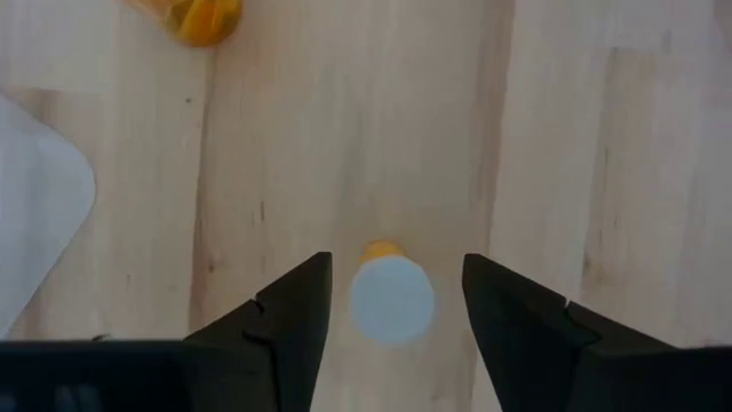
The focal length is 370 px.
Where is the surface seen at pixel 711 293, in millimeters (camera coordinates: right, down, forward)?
(173, 42, 185)

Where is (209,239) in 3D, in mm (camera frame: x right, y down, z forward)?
(-76, 14, 176)

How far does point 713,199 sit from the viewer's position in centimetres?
18.3

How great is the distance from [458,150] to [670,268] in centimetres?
12.3

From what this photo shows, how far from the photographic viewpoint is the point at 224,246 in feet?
0.580

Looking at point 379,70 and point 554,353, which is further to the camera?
point 379,70

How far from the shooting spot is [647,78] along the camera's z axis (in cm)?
18.1

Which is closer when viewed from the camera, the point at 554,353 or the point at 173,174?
the point at 554,353

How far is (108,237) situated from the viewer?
17.5cm

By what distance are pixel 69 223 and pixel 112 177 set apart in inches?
1.18

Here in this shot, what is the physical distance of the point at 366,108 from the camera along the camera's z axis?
177 mm

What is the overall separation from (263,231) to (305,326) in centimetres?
10.6

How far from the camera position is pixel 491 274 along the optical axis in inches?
3.51

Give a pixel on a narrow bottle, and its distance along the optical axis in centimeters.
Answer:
(390,300), 12.1 centimeters

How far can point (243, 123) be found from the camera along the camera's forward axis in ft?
0.575

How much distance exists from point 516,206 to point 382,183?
66 millimetres

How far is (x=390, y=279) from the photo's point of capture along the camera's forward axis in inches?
4.77
